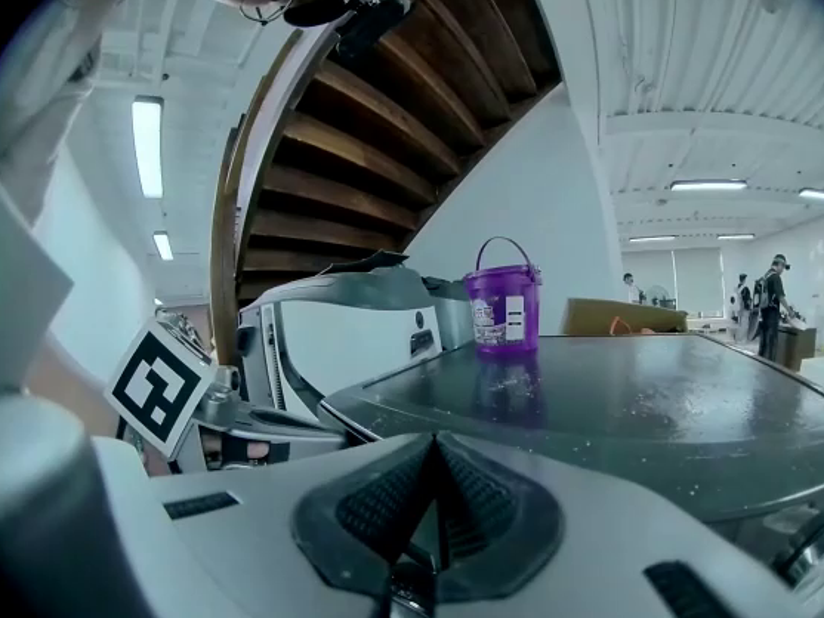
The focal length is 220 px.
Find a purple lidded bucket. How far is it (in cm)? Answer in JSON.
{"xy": [502, 296], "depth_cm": 41.5}
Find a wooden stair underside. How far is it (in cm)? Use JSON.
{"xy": [409, 126], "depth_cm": 101.1}
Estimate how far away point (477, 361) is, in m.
0.398
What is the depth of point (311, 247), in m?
1.440
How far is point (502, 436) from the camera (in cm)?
15.9
